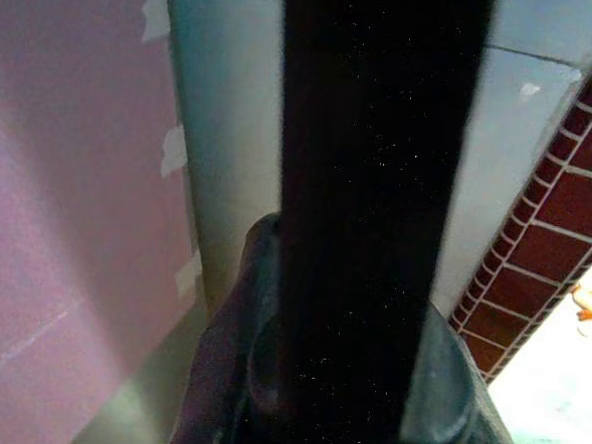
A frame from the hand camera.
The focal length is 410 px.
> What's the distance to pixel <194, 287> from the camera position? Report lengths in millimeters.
Around 411 mm
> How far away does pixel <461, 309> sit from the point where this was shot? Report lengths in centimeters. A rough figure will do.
Around 41 cm
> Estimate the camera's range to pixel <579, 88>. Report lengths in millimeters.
Around 268 mm
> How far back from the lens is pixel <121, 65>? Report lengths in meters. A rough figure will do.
Around 0.25 m
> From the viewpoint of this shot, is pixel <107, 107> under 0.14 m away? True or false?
False
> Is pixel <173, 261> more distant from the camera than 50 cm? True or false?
False
